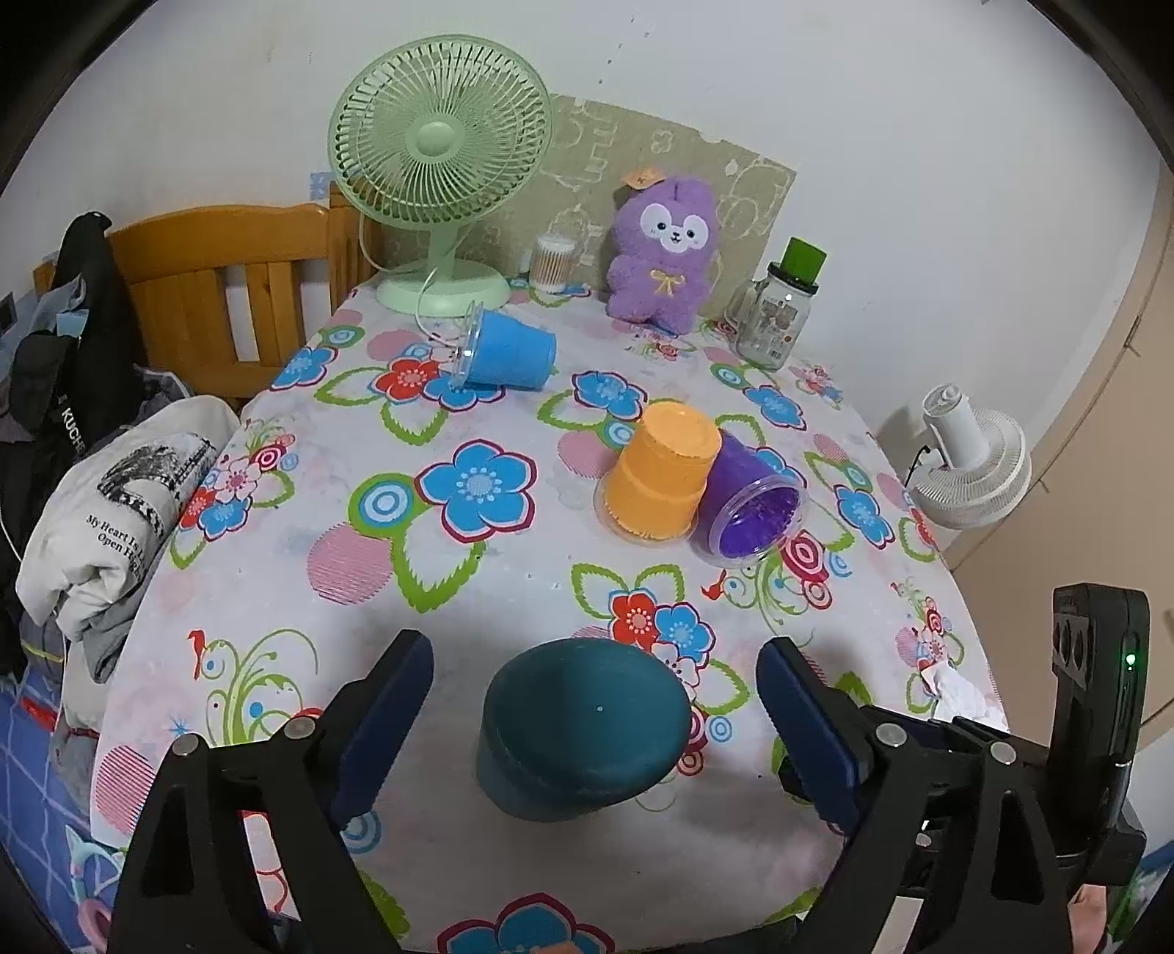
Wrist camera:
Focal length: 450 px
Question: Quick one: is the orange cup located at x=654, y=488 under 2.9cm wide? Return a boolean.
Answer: false

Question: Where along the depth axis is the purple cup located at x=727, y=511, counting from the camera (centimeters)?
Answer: 27.9cm

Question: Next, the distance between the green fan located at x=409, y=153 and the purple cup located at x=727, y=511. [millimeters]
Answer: 408mm

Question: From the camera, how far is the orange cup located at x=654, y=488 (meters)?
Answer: 0.280m

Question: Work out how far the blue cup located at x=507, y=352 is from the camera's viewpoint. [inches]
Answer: 14.0in

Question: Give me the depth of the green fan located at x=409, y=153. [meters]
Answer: 0.287m

